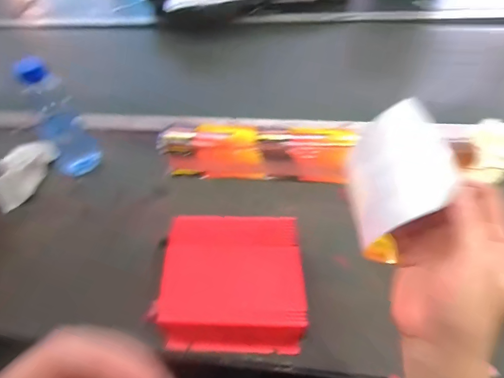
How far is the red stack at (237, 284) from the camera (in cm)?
42.8
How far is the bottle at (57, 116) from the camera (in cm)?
57.0
